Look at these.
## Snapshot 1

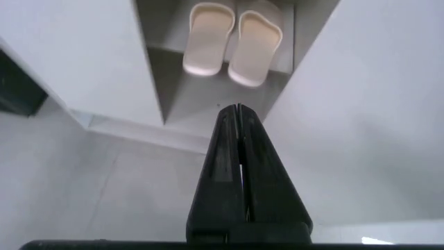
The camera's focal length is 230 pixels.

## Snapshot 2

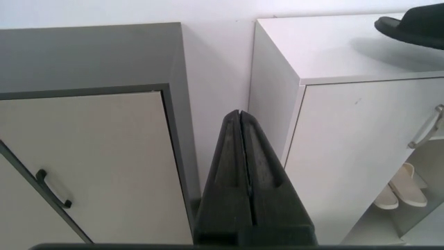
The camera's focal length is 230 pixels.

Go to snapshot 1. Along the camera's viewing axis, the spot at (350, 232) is 663 millimeters out.
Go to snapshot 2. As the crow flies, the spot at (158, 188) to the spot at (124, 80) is 208 millimeters.
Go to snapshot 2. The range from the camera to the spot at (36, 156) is 342 millimeters.
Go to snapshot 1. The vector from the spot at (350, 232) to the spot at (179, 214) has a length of 506 millimeters.
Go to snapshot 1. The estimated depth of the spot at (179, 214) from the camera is 677 millimeters.
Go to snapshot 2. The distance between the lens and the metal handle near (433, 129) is 363 millimeters.
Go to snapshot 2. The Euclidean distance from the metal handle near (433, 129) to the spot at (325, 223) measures 334 millimeters.
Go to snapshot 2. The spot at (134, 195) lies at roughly 422 millimeters from the camera.
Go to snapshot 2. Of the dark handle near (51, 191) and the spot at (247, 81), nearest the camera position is the dark handle near (51, 191).
